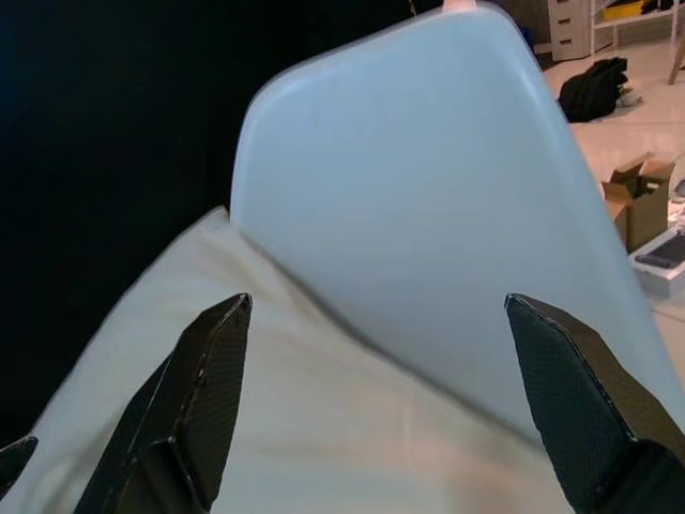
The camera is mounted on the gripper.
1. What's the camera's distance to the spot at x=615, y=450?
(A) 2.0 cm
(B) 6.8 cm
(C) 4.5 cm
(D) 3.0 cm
(B)
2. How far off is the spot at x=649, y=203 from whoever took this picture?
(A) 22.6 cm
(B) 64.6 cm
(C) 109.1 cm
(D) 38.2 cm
(C)
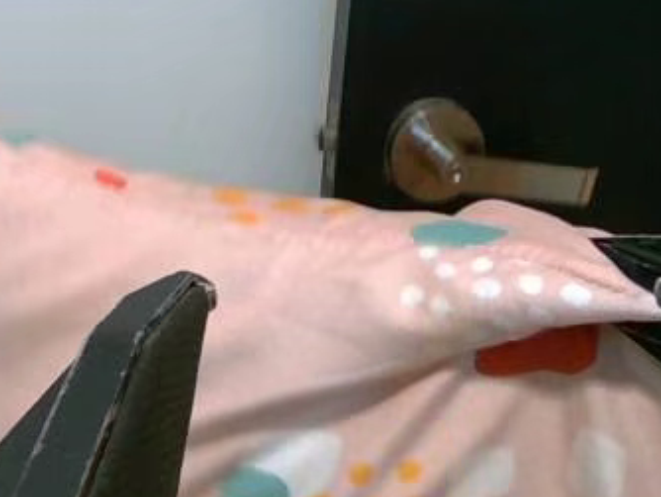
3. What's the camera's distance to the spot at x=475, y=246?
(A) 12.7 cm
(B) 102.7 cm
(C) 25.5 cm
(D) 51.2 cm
(C)
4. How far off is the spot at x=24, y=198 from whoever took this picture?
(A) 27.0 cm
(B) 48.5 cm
(A)
